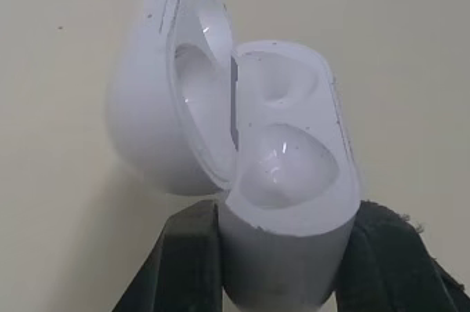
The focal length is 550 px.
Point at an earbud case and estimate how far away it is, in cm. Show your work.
Position in the image: (212, 116)
Edges: (142, 4), (339, 258)
Span in pixels = sqrt((339 - 142)^2 + (258 - 4)^2) = 321 px
True span: about 5.0 cm
Distance from the camera = focal length * true span / span in pixels = 550 * 5.0 / 321 = 8.6 cm
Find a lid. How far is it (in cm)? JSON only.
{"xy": [169, 101], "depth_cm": 7.1}
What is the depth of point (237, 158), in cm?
8.3
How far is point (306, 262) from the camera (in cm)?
7.9
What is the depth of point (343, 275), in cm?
8.3
